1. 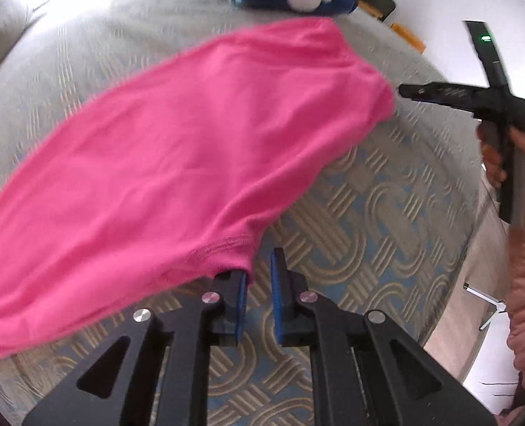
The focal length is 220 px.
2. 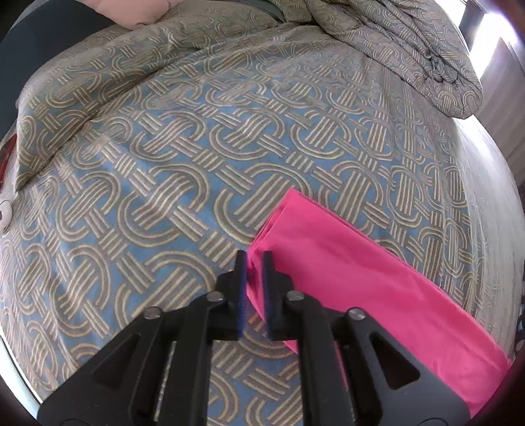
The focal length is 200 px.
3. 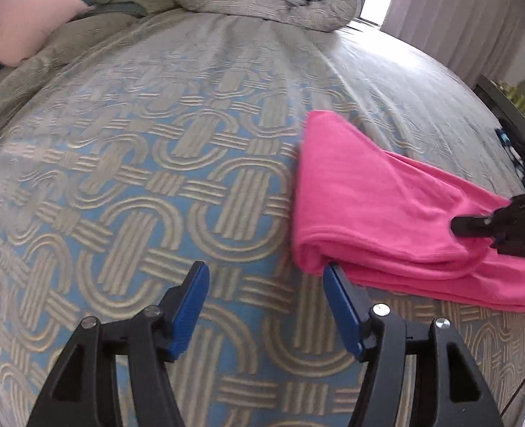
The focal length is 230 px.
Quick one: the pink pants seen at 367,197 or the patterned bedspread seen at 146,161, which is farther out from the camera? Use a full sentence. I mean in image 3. Comparing the pink pants seen at 367,197 and the patterned bedspread seen at 146,161, the more distant object is the patterned bedspread.
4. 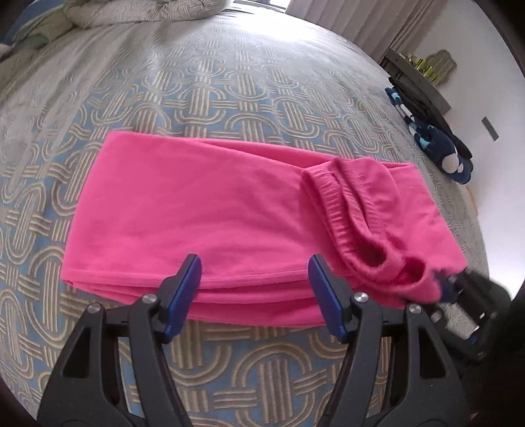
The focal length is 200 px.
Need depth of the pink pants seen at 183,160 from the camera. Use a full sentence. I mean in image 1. Along the camera's viewing axis, the pink pants seen at 183,160 are 14.9 cm out.
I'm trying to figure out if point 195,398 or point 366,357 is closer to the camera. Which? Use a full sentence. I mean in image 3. Of point 195,398 and point 366,357, the one in front from the camera's view is point 366,357.
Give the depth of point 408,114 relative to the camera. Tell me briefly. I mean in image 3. The distance from the camera to point 408,114 is 29.3 cm.
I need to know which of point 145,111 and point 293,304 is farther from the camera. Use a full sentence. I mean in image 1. Of point 145,111 and point 293,304, the one farther from the camera is point 145,111.
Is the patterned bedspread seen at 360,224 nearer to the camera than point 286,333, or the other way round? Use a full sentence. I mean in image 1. Between point 286,333 and the patterned bedspread seen at 360,224, the one more in the foreground is point 286,333.
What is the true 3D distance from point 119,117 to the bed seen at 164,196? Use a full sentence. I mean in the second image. Between point 119,117 and the bed seen at 164,196, the distance is 15.2 cm.
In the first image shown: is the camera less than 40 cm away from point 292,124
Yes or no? Yes.
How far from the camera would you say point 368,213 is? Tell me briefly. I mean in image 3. The camera is separated from point 368,213 by 14.3 cm.
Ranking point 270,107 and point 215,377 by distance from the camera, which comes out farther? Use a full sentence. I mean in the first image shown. Checking point 270,107 against point 215,377, the farther from the camera turns out to be point 270,107.
